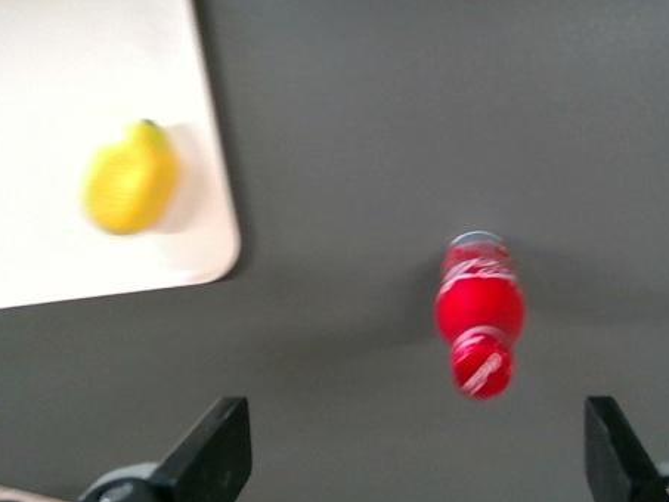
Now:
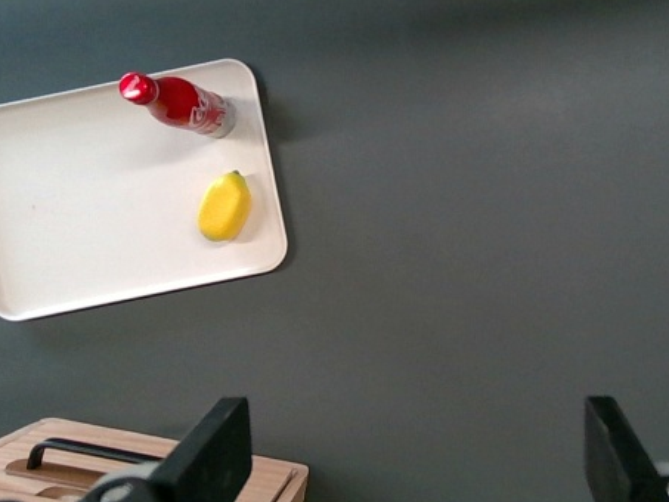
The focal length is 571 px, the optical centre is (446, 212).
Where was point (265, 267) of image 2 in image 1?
[208, 274]
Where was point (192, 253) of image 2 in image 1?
[91, 243]
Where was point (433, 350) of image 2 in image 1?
[465, 406]
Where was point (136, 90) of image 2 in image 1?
out of view
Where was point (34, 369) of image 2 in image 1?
out of view
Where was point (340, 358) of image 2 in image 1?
[323, 409]
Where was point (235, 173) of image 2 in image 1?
[148, 124]
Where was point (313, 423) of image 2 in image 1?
[283, 495]
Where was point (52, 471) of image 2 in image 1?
out of view
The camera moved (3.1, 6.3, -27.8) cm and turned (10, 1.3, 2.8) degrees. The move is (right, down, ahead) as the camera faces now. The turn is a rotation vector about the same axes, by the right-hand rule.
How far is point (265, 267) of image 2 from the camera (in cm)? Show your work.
Match in image 1: (208, 274)
Lens distortion: small
With the camera's turn undone = (208, 274) rotated by (-10, -1.3, -2.8) degrees = (189, 392)
Disparity in y = 392 − 267 = 125 px
Pixels from centre = 392 − 212 = 180 px
Depth = (focal length × move down − pixels from centre × move ahead) / disparity = (571 × 6.3 − 180 × (-27.8)) / 125 = (3597.3 − (-5004)) / 125 = 8601.3 / 125 = 68.8 cm
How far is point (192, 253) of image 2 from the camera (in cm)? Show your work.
Match in image 1: (91, 243)
Lens distortion: small
With the camera's turn undone = (91, 243) rotated by (-10, -1.3, -2.8) degrees = (67, 365)
Disparity in x = 67 − 192 = -125 px
Pixels from centre = 67 − 446 = -379 px
Depth = (focal length × move right − pixels from centre × move ahead) / disparity = (571 × 3.1 − (-379) × (-27.8)) / (-125) = (1770.1 − 10536.2) / (-125) = -8766.1 / (-125) = 70.1 cm
